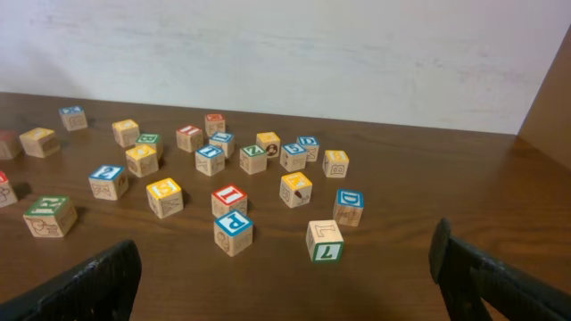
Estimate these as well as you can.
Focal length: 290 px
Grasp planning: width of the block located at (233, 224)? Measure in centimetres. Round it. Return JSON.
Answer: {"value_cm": 4}
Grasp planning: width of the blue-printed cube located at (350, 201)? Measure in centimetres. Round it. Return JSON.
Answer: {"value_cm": 3}
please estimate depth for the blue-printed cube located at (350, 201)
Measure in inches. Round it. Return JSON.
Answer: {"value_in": 14}
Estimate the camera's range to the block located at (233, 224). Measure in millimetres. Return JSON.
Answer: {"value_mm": 292}
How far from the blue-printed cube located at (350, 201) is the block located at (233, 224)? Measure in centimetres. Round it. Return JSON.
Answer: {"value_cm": 14}
